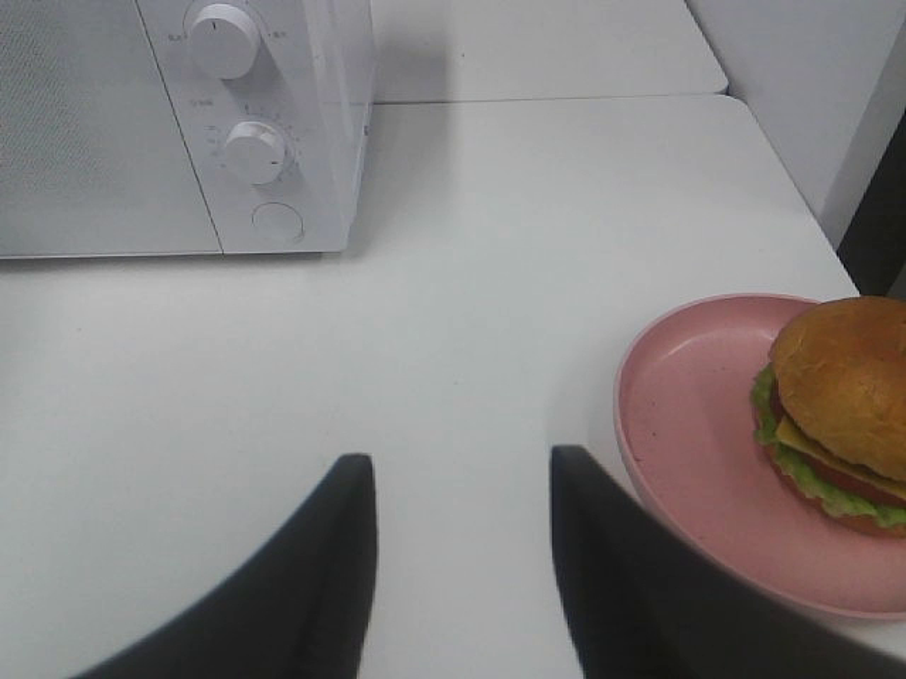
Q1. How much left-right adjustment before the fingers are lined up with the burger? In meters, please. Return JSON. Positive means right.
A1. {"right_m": 0.18}

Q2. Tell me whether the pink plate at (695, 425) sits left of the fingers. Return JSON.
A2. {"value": false}

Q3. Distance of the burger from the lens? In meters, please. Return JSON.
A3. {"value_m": 0.33}

